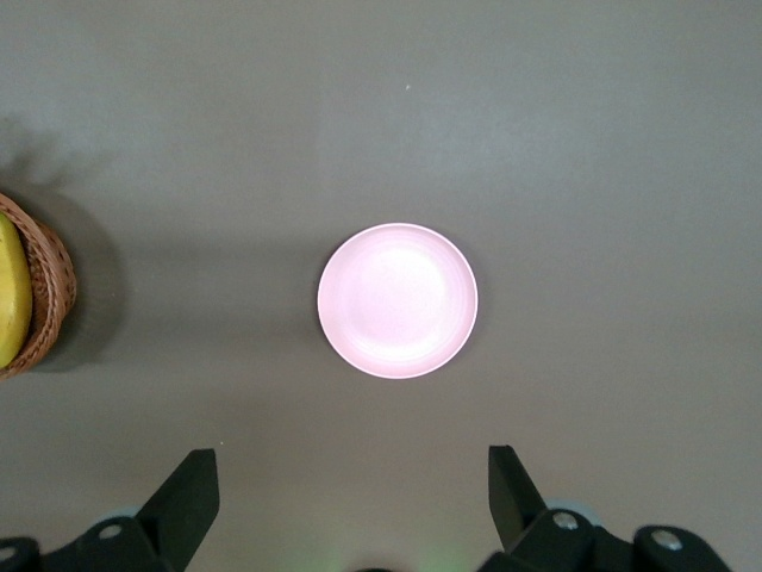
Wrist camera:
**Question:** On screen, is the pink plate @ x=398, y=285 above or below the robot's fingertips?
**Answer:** In the frame, the pink plate @ x=398, y=285 is above the robot's fingertips.

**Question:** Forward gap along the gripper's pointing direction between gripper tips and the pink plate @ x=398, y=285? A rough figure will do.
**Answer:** Still 42 cm.

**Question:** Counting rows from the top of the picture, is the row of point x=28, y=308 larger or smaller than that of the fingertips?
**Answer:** The row number is smaller for point x=28, y=308.

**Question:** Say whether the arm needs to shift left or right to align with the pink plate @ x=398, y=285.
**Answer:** I'd say right.

